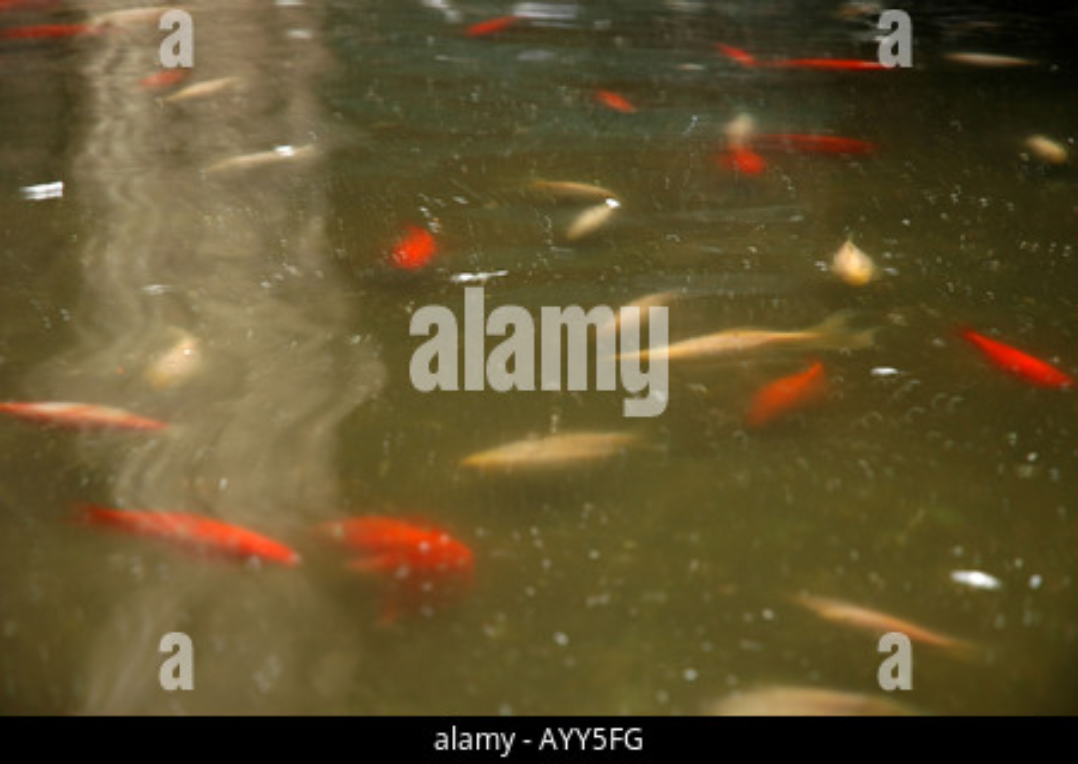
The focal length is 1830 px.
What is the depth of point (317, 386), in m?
1.305
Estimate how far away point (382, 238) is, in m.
1.545
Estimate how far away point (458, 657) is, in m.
1.081
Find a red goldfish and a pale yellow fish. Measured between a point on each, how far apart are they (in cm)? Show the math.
Red goldfish: pixel (195, 532), depth ≈ 115.7 cm
Pale yellow fish: pixel (762, 341), depth ≈ 137.1 cm
Difference across the image ≈ 40.5 cm
Depth difference = 137.1 − 115.7 = 21.4 cm
Total distance = √(difference across the image² + depth difference²) = √(40.5² + 21.4²) = 45.8 cm
